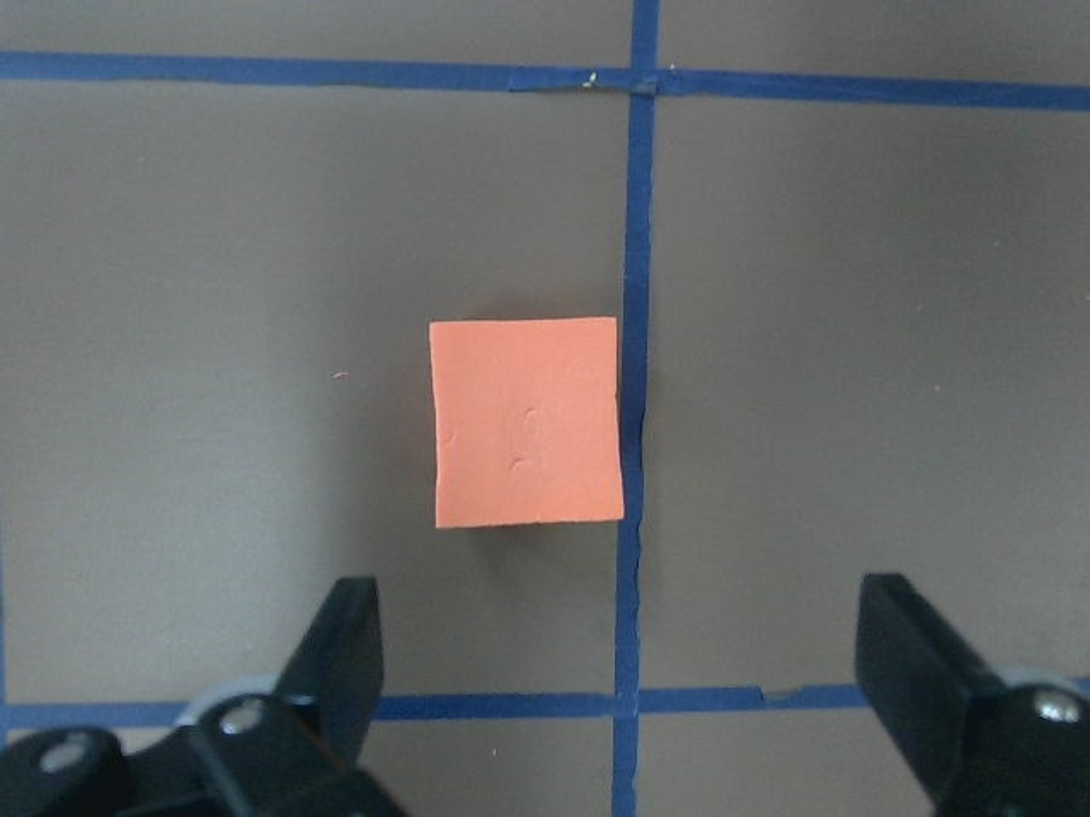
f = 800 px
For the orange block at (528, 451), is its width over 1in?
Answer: yes
